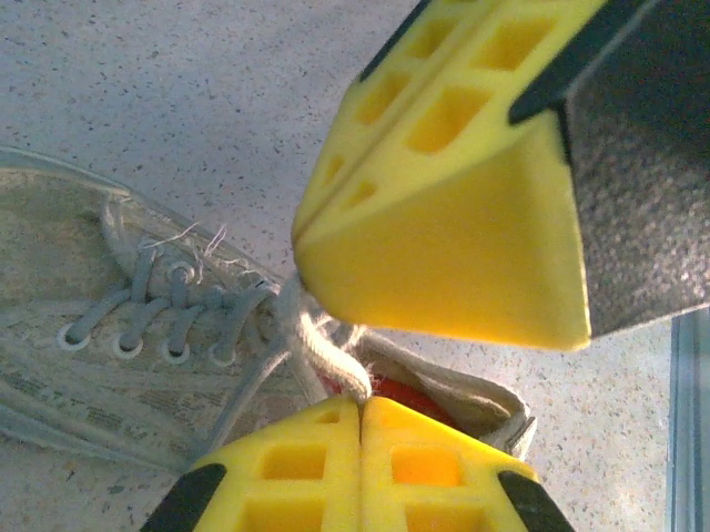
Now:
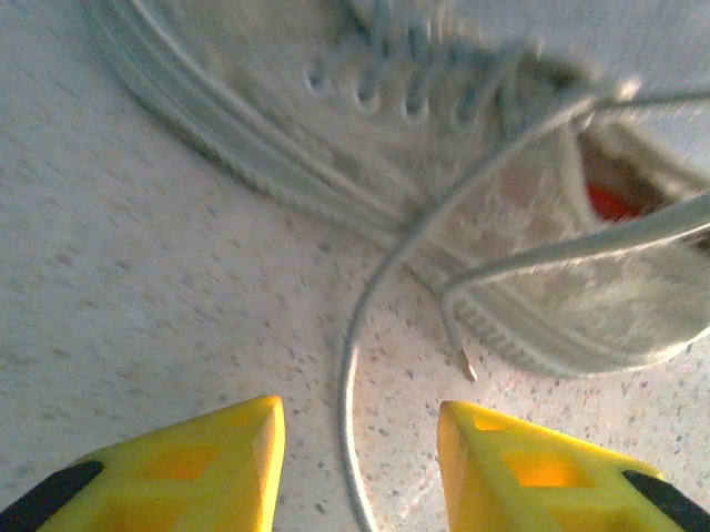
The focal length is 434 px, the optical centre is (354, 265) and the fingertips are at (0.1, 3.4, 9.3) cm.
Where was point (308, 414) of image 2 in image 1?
out of view
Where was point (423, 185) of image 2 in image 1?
[189, 424]
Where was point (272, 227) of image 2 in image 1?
[49, 481]
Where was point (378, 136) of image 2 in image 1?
[140, 384]
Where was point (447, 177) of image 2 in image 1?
[215, 411]
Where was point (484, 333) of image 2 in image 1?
out of view
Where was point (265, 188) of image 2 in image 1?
[35, 442]
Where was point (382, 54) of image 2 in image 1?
[142, 305]
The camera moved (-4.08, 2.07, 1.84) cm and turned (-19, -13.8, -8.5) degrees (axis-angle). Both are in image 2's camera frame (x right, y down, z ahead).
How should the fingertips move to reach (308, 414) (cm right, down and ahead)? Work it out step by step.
Same point in image 1: out of view, so can't triangulate
Depth ≈ 16.1 cm
Right of the camera = (x − centre x) × depth ÷ focal length = (308 − 354) × 16.1 ÷ 434 = -1.7 cm
Down from the camera = (y − centre y) × depth ÷ focal length = (414 − 265) × 16.1 ÷ 434 = 5.5 cm
Offset = (right, down, depth) − fingertips = (-1.7, 5.5, 16.1) − (0.1, 3.4, 9.3) = (-1.8, 2.1, 6.8) cm
If I closed now, would that point be between the fingertips? no
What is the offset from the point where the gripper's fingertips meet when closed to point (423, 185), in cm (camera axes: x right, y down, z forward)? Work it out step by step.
Same point in image 1: (189, 424)
Lens distortion: small
With the camera's turn undone = (189, 424) rotated by (19, 13.8, 8.5) degrees = (297, 253)
Shift in x = 297 − 423 = -126 px
Pixels from centre = 297 − 354 = -57 px
Depth = (focal length × move right − pixels from centre × move ahead) ÷ shift = (434 × (-4.08) − (-57) × 1.84) ÷ (-126) = (-1770.72 − (-104.88)) ÷ (-126) = -1665.84 ÷ (-126) = 13.2 cm
Right of the camera = (x − centre x) × depth ÷ focal length = (423 − 354) × 13.2 ÷ 434 = 2.1 cm
Down from the camera = (y − centre y) × depth ÷ focal length = (185 − 265) × 13.2 ÷ 434 = -2.4 cm
Offset = (right, down, depth) − fingertips = (2.1, -2.4, 13.2) − (0.1, 3.4, 9.3) = (2.0, -5.8, 3.9) cm
If I closed now, would that point be between the fingertips? no
